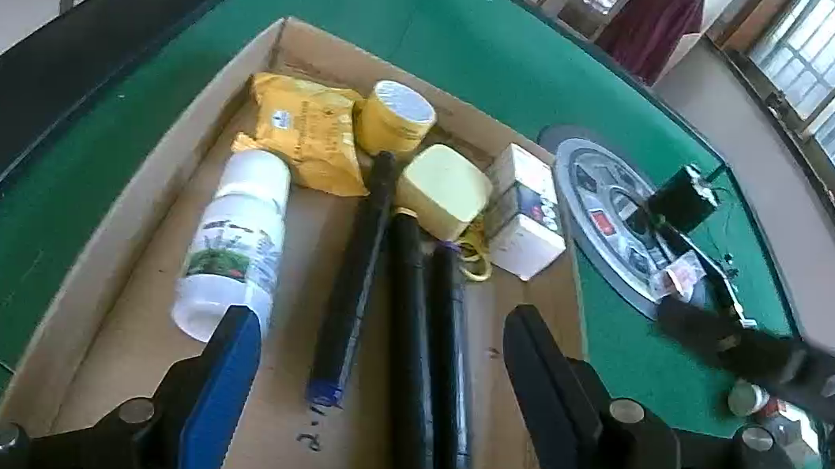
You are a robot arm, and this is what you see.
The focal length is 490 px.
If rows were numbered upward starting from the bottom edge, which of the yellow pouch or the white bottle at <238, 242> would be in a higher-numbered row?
the yellow pouch
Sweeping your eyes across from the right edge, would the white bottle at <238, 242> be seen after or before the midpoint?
after
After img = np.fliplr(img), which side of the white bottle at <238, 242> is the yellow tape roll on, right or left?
left
